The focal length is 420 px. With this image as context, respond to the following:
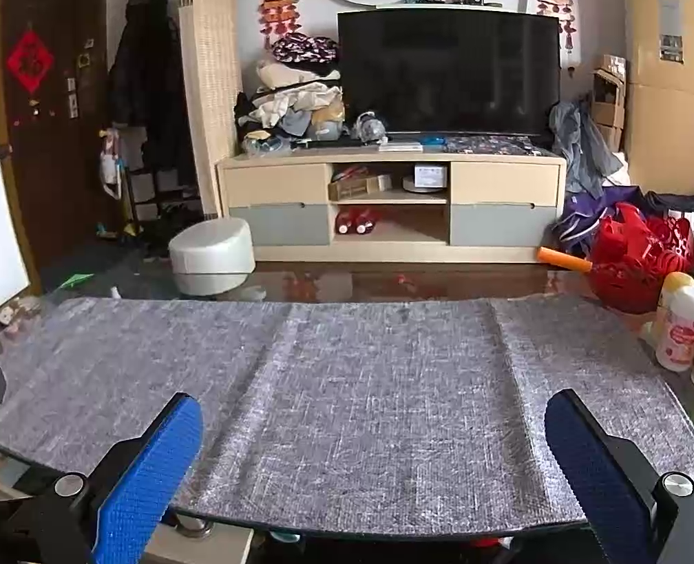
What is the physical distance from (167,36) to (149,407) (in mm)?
2188

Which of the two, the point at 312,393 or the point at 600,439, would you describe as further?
the point at 312,393

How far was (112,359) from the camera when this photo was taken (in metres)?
0.55

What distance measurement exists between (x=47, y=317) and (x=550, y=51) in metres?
2.22

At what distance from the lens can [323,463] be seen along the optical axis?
37.3 cm

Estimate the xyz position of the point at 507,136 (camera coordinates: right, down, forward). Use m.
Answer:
(0.777, -0.714, 1.875)

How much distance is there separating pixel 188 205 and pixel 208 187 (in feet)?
1.66

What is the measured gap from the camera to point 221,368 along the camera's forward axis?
52.4 centimetres

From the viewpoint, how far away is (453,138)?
186.7cm

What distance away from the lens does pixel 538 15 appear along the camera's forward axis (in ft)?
5.32

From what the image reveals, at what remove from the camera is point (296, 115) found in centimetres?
185.7

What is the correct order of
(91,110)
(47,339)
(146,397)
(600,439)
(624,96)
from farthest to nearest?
1. (91,110)
2. (624,96)
3. (47,339)
4. (146,397)
5. (600,439)

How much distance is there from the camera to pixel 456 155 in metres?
1.58

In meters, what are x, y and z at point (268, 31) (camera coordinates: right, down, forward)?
(-0.433, -1.323, 1.940)

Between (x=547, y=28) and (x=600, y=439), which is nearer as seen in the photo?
(x=600, y=439)

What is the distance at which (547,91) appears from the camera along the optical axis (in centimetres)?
176.0

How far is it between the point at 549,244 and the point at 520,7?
1239mm

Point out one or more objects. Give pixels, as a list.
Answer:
- red basket (639,254)
